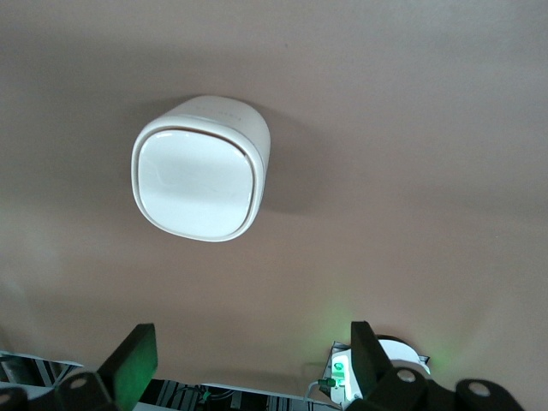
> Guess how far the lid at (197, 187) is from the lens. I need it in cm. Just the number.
31.9
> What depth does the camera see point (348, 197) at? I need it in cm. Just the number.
46.5
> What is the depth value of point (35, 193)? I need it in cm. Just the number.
50.4
